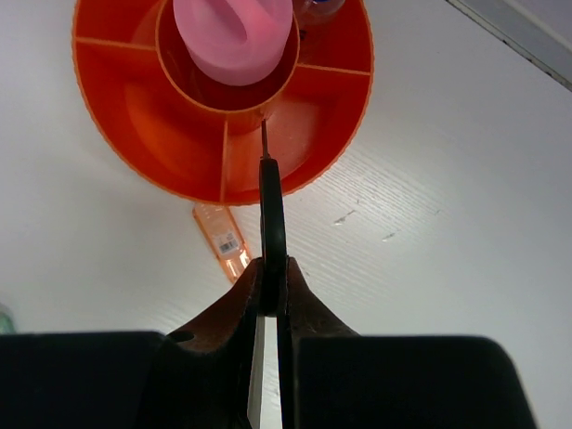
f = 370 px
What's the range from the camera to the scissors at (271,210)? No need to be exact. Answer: 127 mm
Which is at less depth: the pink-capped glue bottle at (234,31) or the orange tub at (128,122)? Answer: the pink-capped glue bottle
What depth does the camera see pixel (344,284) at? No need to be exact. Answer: 305 mm
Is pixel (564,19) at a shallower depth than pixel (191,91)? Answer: no
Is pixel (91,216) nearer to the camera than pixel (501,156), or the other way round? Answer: pixel (91,216)
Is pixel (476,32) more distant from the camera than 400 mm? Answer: no
